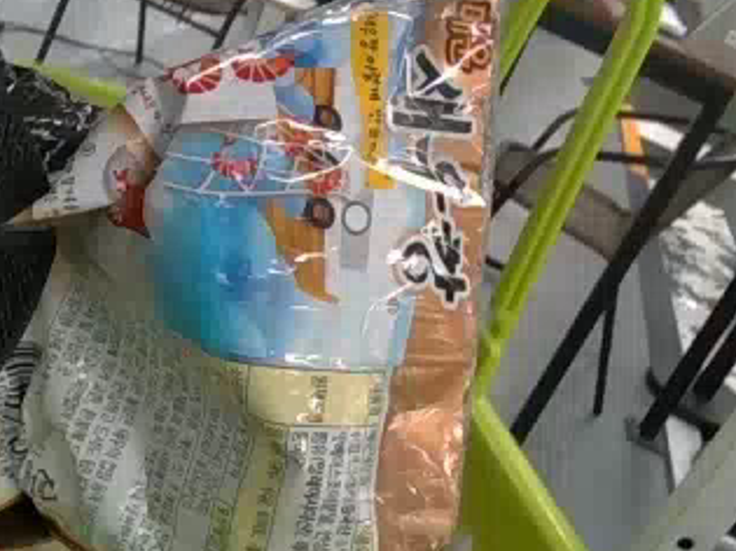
**Question:** What's the camera's distance to the point at x=592, y=26?
(A) 0.85 m
(B) 1.31 m
(C) 0.55 m
(D) 2.01 m
**Answer:** (B) 1.31 m

**Question:** For the point at x=718, y=484 and the point at x=610, y=395, which is farther from the camera?
(A) the point at x=718, y=484
(B) the point at x=610, y=395
**Answer:** (B) the point at x=610, y=395

**Question:** Check whether the distance from the camera to the point at x=599, y=384 is below 5 m.
(A) Yes
(B) No
**Answer:** (A) Yes

**Question:** From this vantage point, how far off is the point at x=36, y=145?
(A) 0.08 m
(B) 0.04 m
(C) 0.16 m
**Answer:** (C) 0.16 m

**Question:** How far from the camera would you say the point at x=545, y=421 is?
(A) 2.17 m
(B) 1.35 m
**Answer:** (A) 2.17 m

